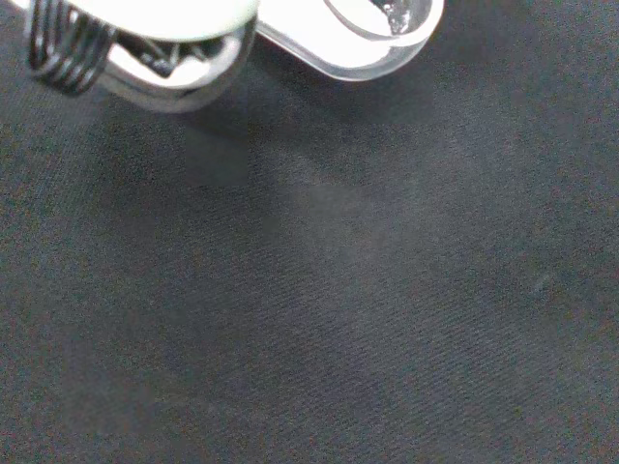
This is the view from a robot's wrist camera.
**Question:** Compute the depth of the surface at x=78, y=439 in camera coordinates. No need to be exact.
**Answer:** about 0.10 metres

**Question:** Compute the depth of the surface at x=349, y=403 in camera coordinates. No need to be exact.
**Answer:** about 0.11 metres

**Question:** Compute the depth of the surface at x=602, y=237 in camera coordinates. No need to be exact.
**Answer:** about 0.13 metres

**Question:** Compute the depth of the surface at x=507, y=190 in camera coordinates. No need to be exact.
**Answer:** about 0.13 metres

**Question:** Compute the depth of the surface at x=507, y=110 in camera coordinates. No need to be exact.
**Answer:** about 0.14 metres

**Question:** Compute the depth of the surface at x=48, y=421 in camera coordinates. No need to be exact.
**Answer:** about 0.10 metres

